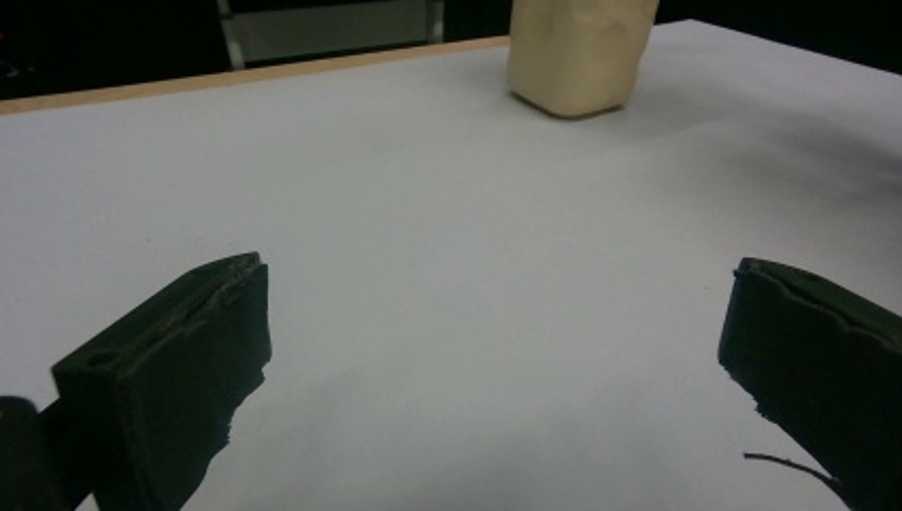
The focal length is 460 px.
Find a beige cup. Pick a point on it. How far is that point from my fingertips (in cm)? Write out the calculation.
Where the fingertips would meet: at (490, 286), depth: about 11.4 cm
Beige cup: at (577, 37), depth: about 30.8 cm
Ahead = object depth - fingertip depth = 30.8 - 11.4 = 19.4 cm
Right of the fingertips: about 7.5 cm
Down from the fingertips: about -15.4 cm
Distance = sqrt(ahead^2 + right^2 + down^2) = sqrt(19.4^2 + 7.5^2 + (-15.4)^2) = 25.9 cm
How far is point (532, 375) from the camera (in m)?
0.172
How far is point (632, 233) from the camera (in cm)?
24.3
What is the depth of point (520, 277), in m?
0.213
